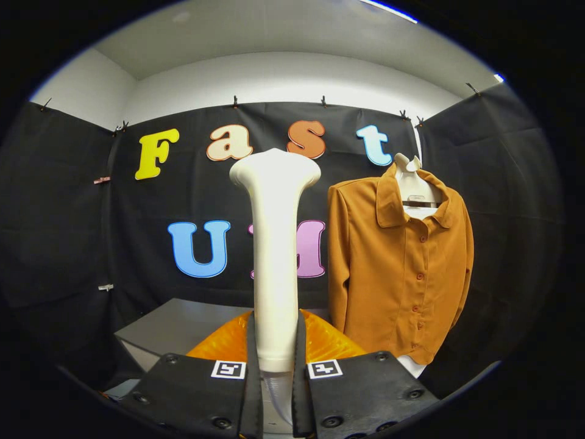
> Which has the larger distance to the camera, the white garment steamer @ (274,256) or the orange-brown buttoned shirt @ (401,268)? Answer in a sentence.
For the white garment steamer @ (274,256) versus the orange-brown buttoned shirt @ (401,268), the deeper object is the orange-brown buttoned shirt.
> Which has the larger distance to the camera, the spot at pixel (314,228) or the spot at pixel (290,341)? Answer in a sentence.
For the spot at pixel (314,228) versus the spot at pixel (290,341), the deeper object is the spot at pixel (314,228).
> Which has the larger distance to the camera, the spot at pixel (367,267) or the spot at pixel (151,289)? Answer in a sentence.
For the spot at pixel (367,267) versus the spot at pixel (151,289), the deeper object is the spot at pixel (151,289).
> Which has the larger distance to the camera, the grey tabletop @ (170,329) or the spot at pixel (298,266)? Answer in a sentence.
For the grey tabletop @ (170,329) versus the spot at pixel (298,266), the deeper object is the spot at pixel (298,266).
